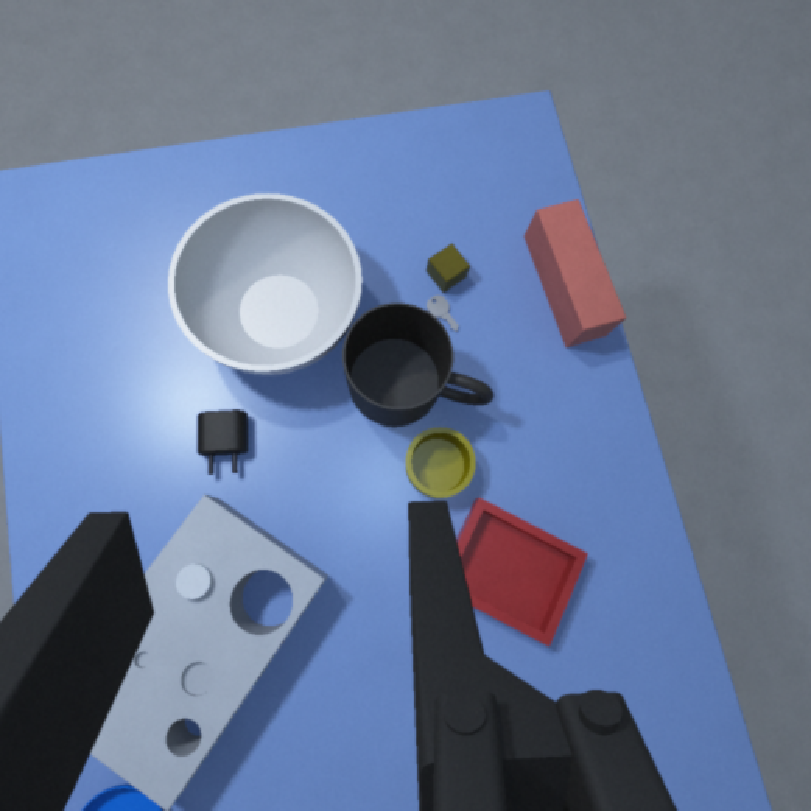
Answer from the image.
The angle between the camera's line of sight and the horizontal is 78 degrees.
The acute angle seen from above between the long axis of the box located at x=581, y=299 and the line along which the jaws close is 74 degrees.
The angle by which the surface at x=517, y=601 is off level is 0 degrees.
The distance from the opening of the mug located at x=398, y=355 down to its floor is 79 millimeters.
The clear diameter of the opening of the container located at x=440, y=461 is 47 millimeters.
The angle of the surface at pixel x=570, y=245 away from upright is 90 degrees.
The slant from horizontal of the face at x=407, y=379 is 0 degrees.
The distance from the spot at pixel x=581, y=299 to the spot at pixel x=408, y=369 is 156 millimeters.
